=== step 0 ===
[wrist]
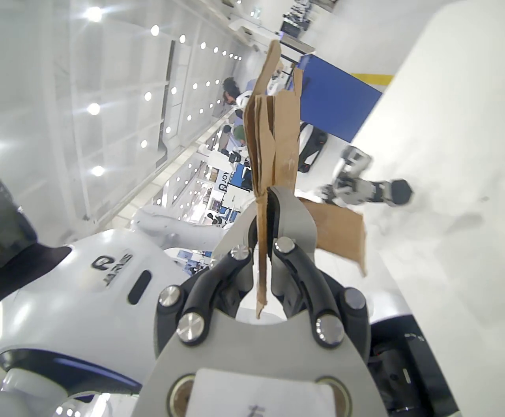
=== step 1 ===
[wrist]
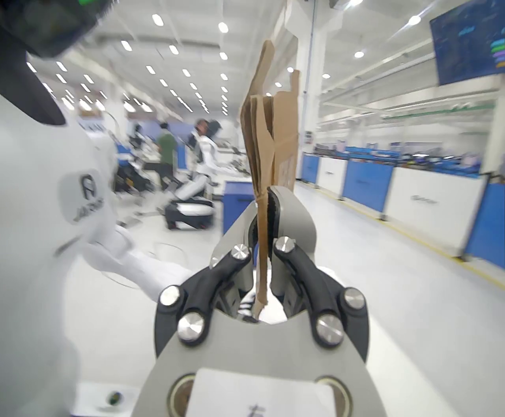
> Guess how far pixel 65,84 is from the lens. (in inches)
174 in
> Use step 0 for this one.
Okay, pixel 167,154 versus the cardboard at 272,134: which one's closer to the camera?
the cardboard at 272,134
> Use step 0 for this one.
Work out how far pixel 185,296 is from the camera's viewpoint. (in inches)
3 in
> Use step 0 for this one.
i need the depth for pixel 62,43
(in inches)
100 in
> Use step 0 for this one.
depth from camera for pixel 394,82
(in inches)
23 in
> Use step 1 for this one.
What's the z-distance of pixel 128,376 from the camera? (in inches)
33 in
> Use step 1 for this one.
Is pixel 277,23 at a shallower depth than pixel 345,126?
yes
